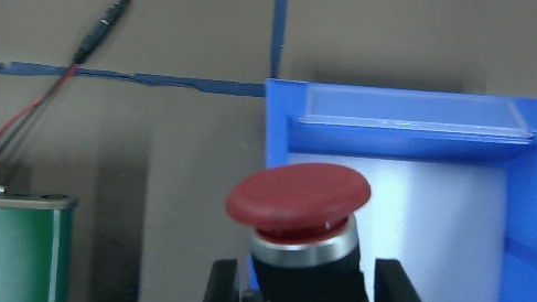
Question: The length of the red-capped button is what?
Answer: Approx. 0.04m.

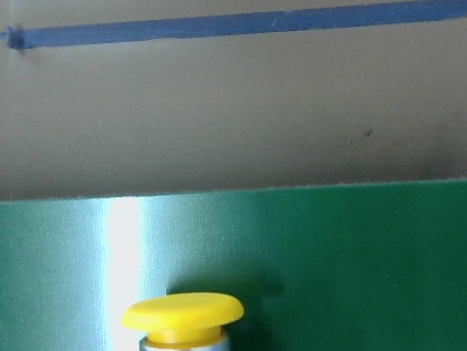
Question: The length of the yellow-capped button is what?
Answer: Approx. 0.04m.

